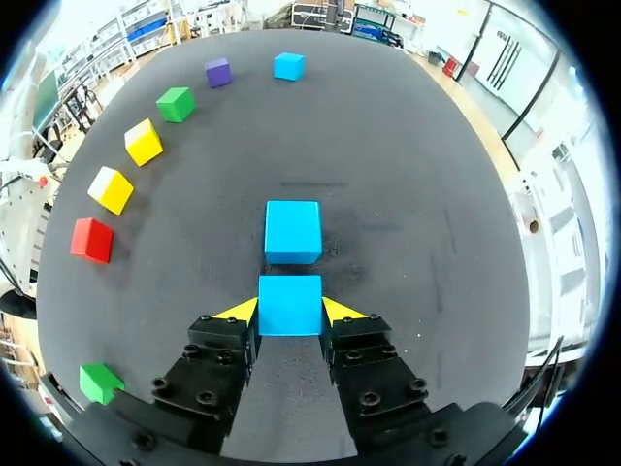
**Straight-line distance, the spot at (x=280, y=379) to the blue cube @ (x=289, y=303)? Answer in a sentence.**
The distance of the spot at (x=280, y=379) from the blue cube @ (x=289, y=303) is about 2.3 inches.

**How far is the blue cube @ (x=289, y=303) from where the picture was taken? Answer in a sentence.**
In this image, the depth of the blue cube @ (x=289, y=303) is roughly 3.6 inches.

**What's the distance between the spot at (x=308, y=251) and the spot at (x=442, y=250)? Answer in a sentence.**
Between the spot at (x=308, y=251) and the spot at (x=442, y=250), the distance is 4.8 inches.

